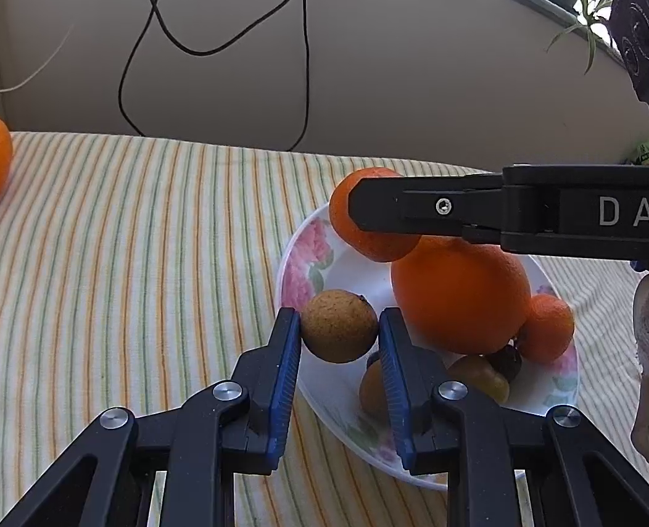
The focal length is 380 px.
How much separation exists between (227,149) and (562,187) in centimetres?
23.5

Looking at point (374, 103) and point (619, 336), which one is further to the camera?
point (374, 103)

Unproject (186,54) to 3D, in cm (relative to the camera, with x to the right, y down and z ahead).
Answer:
(-15.6, -22.6, 35.4)

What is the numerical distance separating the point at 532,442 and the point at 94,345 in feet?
0.558

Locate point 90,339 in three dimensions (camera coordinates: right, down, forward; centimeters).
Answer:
(-10.8, 3.8, 15.0)

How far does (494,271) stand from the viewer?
15.4 cm

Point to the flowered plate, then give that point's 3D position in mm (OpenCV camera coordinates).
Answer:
[298,256], at (-12, -3, 177)

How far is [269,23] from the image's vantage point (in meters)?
0.348

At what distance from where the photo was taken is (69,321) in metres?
0.151

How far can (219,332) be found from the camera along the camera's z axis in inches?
6.86

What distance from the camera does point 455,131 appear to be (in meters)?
0.518

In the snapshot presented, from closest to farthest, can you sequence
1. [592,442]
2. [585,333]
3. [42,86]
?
1. [592,442]
2. [585,333]
3. [42,86]

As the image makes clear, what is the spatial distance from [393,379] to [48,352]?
152 mm

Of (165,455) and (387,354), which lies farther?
(387,354)

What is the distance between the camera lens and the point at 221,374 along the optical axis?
162mm

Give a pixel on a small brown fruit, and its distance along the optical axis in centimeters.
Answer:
(338, 324), 11.5 centimeters

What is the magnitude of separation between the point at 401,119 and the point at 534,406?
42.0cm

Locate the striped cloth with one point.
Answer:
(100,274)

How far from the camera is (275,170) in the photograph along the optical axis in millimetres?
255

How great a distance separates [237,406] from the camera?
3.07 inches
